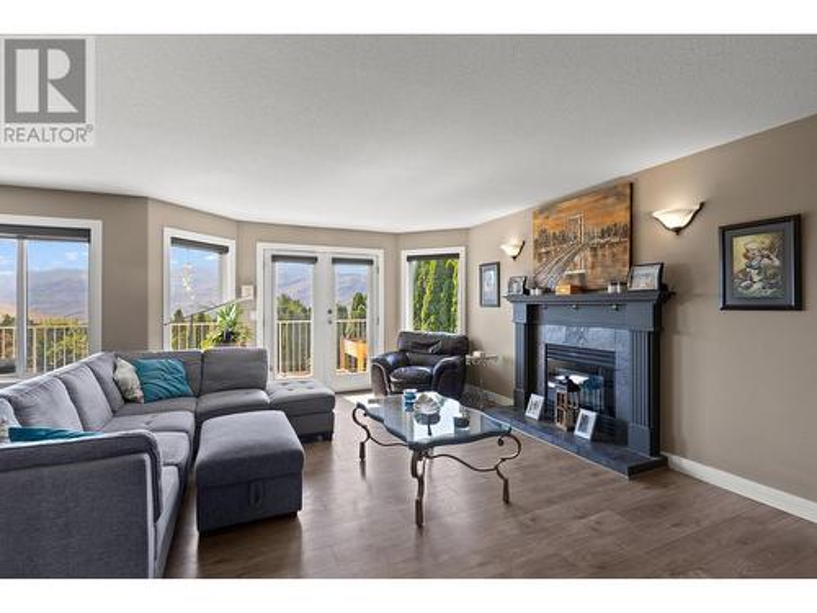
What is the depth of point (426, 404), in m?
3.176
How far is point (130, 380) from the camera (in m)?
3.340
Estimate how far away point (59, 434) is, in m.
1.703
